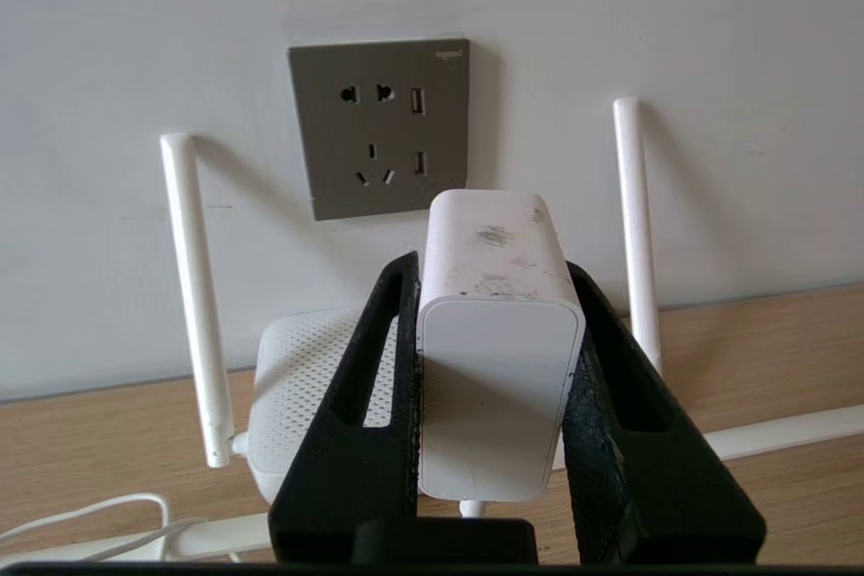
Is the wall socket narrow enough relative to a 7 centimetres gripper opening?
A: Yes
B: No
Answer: B
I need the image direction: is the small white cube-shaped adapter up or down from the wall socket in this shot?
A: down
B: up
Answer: A
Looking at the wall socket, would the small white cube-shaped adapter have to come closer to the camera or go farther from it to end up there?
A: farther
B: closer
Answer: A
